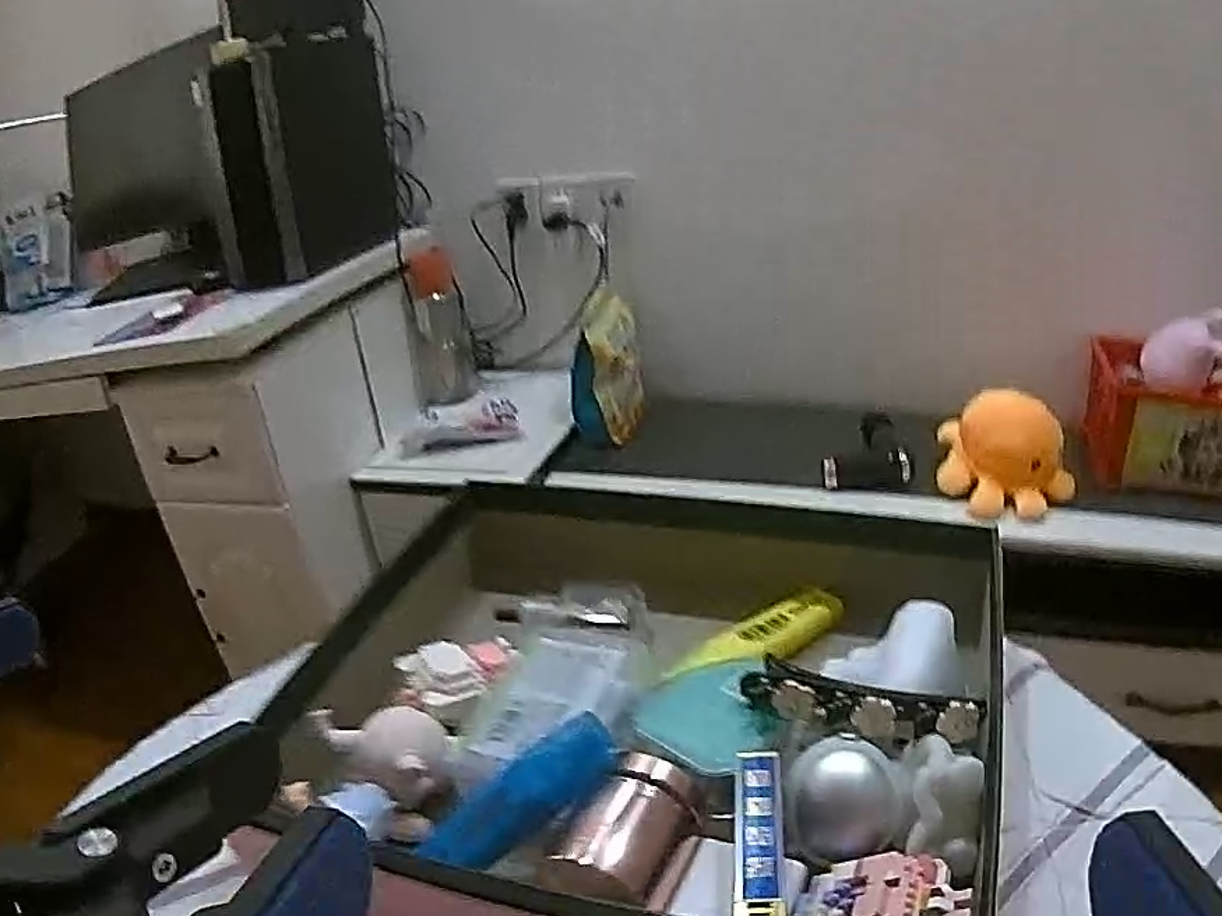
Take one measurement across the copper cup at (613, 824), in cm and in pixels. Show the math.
Real size ≈ 3.2 cm
Edges: (587, 803), (664, 864)
Size in the image = √((664 - 587)² + (864 - 803)²) = 98 px
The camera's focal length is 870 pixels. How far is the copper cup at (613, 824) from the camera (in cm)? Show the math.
Depth = focal length · real size / size in the image = 870 · 3.2 / 98 = 28.4 cm
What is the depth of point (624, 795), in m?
0.281
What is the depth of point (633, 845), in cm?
26.7
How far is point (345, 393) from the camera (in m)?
1.179
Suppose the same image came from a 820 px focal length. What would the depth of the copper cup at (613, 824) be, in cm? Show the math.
Depth = focal length · real size / size in the image = 820 · 3.2 / 98 = 26.8 cm
